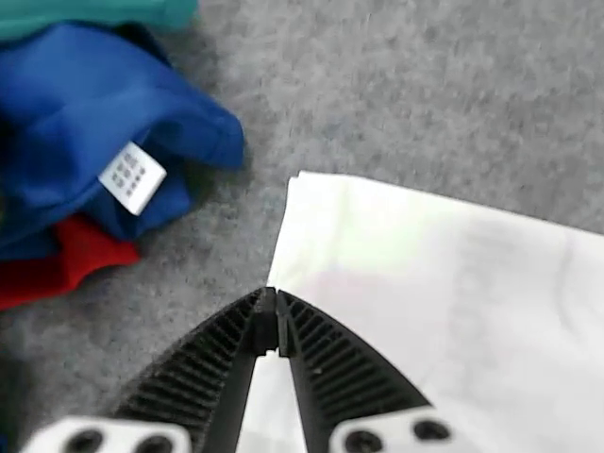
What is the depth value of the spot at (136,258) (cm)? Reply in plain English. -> The camera sees the spot at (136,258) at a depth of 15.3cm.
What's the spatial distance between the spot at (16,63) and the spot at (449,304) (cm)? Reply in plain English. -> A string stretched from the spot at (16,63) to the spot at (449,304) would measure 15.6cm.
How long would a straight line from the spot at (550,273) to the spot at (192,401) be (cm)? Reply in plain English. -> Between the spot at (550,273) and the spot at (192,401), the distance is 14.4cm.
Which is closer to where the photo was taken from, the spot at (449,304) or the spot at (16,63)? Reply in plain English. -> Comparing the spot at (449,304) with the spot at (16,63), the nearer to the camera is the spot at (16,63).
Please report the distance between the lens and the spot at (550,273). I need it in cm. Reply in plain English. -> The spot at (550,273) has a depth from the camera of 16.4cm.
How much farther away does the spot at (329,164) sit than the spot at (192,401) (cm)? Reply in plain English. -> The extra depth of the spot at (329,164) over the spot at (192,401) is 8.1cm.
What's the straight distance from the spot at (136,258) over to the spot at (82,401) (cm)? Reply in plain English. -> The Euclidean distance from the spot at (136,258) to the spot at (82,401) measures 5.2cm.
